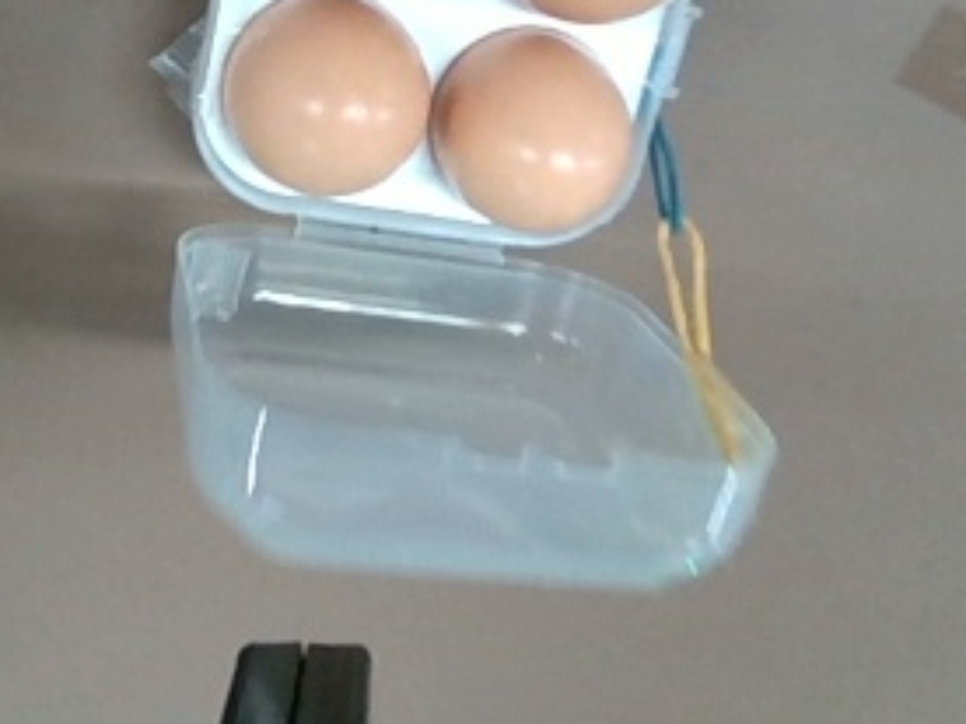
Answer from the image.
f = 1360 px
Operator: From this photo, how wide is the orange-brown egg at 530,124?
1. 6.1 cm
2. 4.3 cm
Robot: 2
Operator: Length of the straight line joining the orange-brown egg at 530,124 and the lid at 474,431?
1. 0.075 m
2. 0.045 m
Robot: 1
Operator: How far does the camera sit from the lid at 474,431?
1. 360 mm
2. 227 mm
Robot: 2
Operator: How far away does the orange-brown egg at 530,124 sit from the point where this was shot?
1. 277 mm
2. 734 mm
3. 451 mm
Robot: 1
